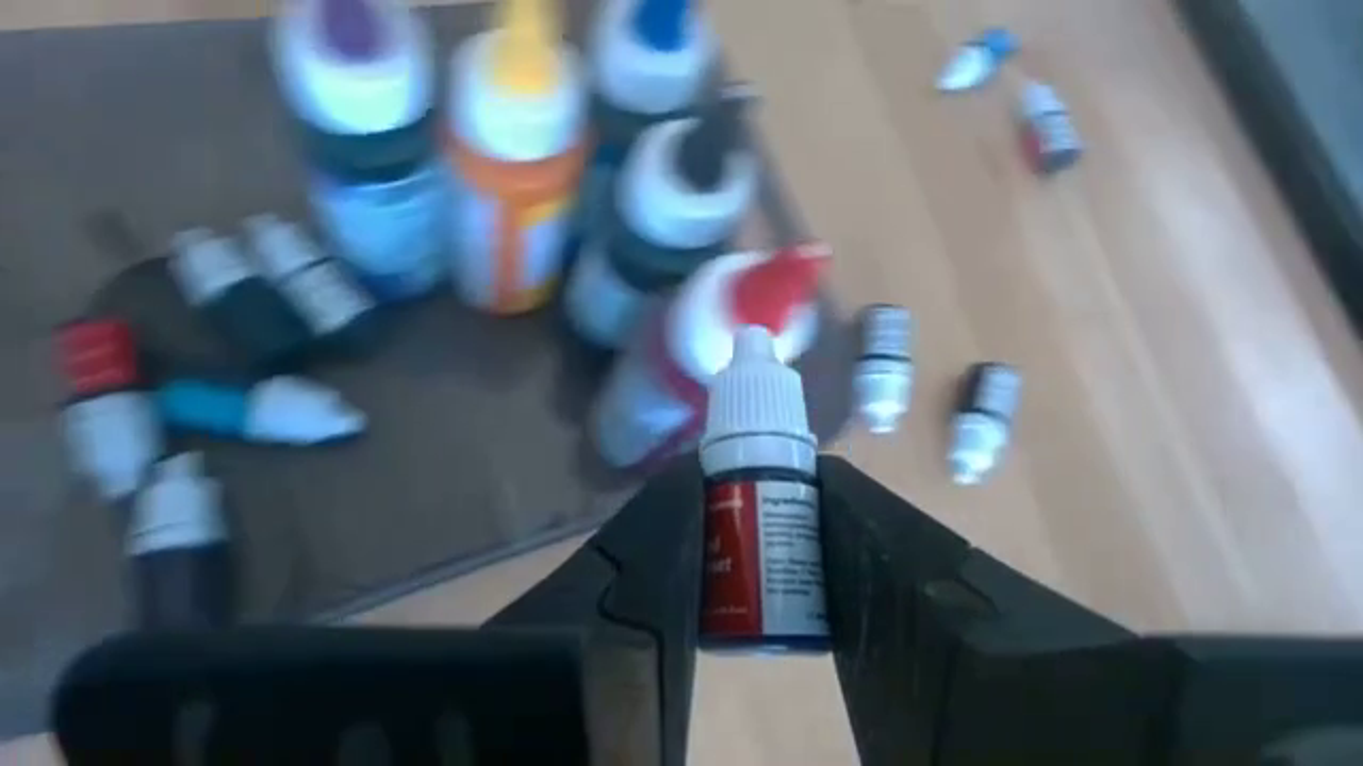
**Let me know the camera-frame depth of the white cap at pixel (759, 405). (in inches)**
4

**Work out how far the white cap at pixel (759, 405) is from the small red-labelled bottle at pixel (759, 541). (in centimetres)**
2

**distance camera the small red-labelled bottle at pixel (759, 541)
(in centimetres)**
9

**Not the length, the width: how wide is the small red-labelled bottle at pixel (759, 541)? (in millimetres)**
15

